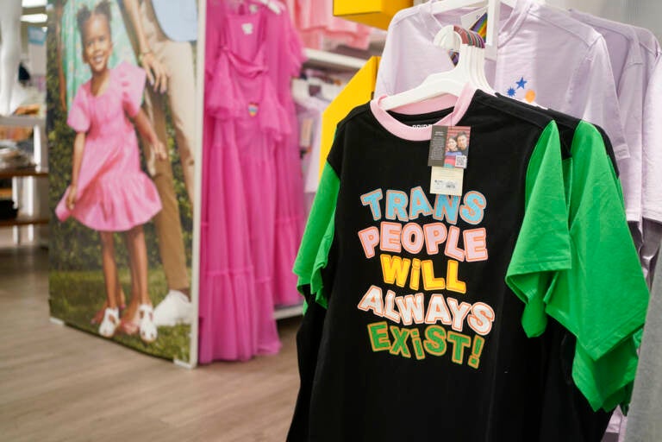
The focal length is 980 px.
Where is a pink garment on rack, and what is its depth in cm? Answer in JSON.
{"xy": [285, 156], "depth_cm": 425.2}
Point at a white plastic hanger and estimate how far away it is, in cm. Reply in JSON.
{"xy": [437, 80], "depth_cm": 194.4}
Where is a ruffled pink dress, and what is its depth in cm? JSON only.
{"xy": [237, 191], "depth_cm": 384.7}
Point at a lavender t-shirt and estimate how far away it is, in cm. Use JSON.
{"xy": [627, 102], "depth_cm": 204.4}
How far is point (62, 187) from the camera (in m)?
4.42
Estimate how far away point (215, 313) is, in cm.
385.3
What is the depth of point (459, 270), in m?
1.91
